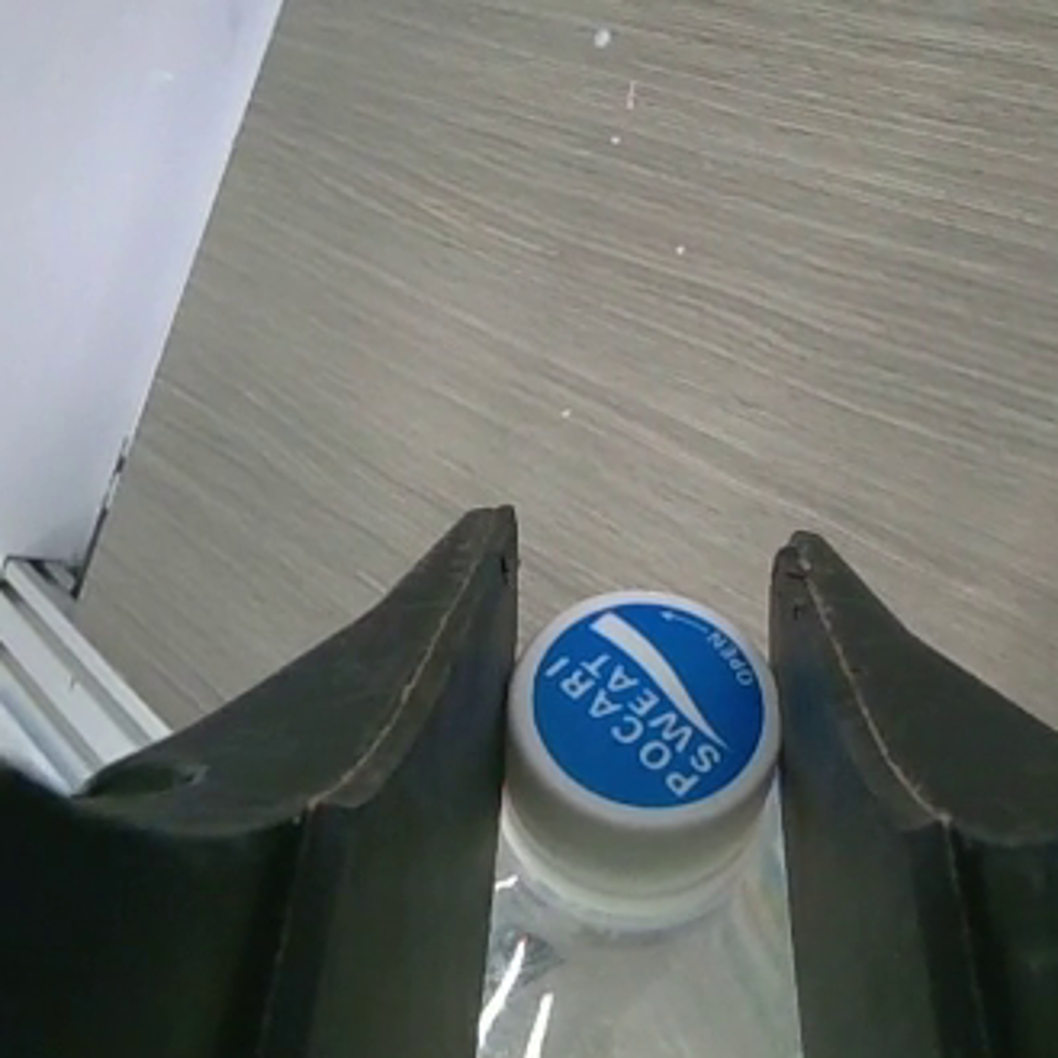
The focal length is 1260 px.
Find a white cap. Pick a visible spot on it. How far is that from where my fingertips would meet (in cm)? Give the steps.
Where the fingertips would meet: at (643, 556), depth ≈ 14.9 cm
White cap: at (644, 702), depth ≈ 12.7 cm
Ahead = object depth - fingertip depth = 12.7 - 14.9 = -2.2 cm
Right of the fingertips ≈ 0.1 cm
Down from the fingertips ≈ 1.2 cm
Total distance = √(ahead² + right² + down²) = √((-2.2)² + 0.1² + 1.2²) = 2.5 cm
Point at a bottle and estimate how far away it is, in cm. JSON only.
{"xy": [602, 905], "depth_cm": 12.4}
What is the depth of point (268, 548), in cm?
55.1
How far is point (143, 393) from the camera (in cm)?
64.7
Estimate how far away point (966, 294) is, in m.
0.37
